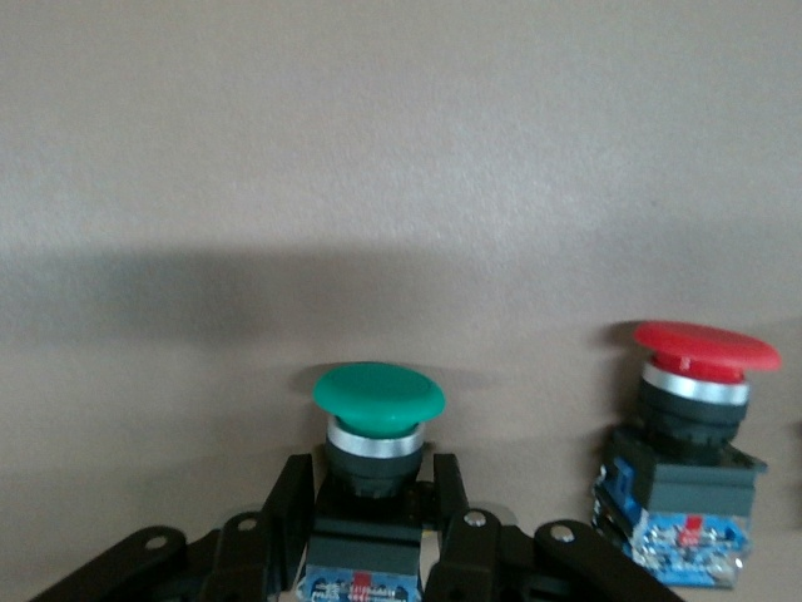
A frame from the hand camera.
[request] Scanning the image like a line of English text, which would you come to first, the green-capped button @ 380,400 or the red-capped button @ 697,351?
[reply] the green-capped button
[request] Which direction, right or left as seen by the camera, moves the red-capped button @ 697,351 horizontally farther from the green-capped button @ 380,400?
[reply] right
